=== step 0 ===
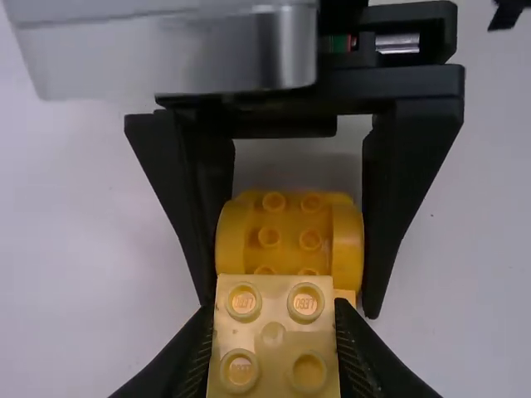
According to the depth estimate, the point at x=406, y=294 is 0.138 m from the camera.
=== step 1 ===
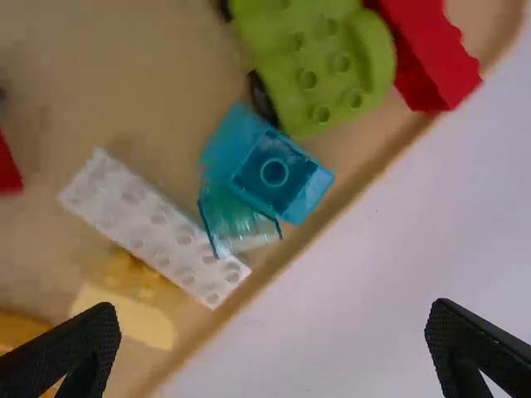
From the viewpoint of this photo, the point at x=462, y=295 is 0.220 m away.
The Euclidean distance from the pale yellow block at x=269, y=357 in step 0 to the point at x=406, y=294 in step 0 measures 0.081 m.
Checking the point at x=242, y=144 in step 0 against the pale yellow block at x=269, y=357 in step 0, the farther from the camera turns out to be the point at x=242, y=144 in step 0.
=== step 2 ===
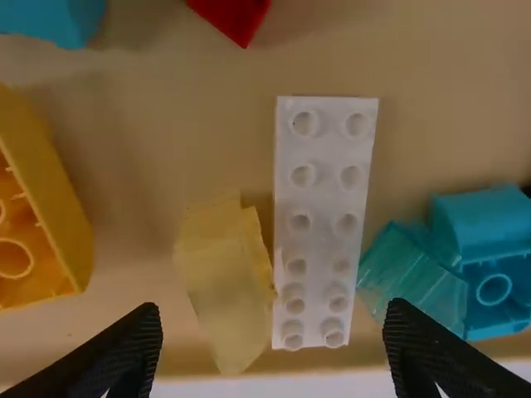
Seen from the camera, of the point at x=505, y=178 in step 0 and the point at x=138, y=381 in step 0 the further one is the point at x=505, y=178 in step 0.
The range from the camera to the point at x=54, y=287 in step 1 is 0.168 m.
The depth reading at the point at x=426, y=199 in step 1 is 0.193 m.
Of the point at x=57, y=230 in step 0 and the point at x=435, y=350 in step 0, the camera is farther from the point at x=57, y=230 in step 0.
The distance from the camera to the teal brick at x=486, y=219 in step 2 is 0.112 m.
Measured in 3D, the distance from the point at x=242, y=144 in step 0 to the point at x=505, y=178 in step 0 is 0.138 m.
